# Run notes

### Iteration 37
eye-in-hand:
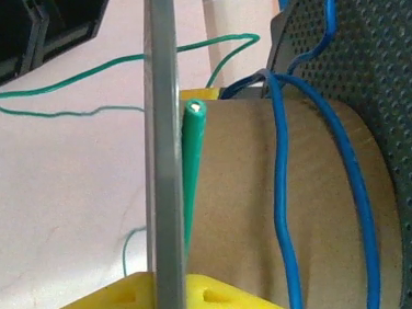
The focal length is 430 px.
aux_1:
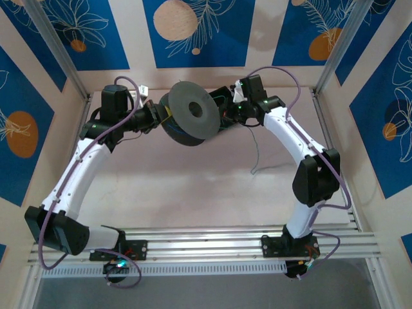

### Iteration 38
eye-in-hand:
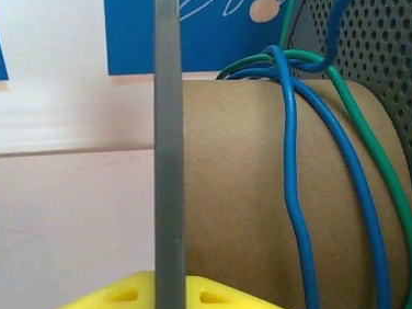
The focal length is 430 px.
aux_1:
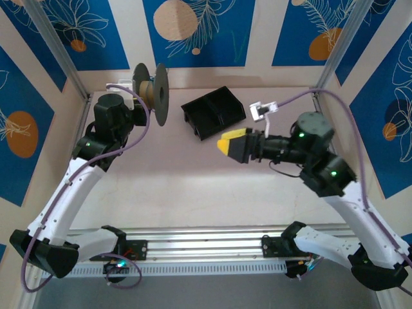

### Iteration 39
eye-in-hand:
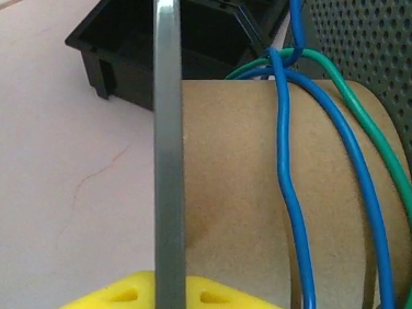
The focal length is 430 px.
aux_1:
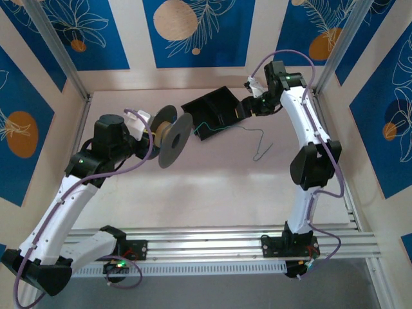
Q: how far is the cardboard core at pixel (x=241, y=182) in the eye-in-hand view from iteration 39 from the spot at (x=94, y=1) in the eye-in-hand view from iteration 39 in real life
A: My estimate is 514 mm.
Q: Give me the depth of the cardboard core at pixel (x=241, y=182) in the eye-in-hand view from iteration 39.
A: It's about 114 mm away.
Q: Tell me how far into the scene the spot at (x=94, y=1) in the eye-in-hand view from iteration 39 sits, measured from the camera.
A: 555 mm.
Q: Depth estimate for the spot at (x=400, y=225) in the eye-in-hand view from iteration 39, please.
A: Close to 120 mm.
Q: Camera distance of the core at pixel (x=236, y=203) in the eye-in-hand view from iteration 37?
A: It's about 121 mm away.
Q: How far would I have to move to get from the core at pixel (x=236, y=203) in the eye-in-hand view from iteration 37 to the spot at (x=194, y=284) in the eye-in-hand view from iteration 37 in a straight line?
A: Just about 39 mm.
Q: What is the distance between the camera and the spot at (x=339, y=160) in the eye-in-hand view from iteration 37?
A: Around 136 mm.
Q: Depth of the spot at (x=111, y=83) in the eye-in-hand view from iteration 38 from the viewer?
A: Close to 547 mm.
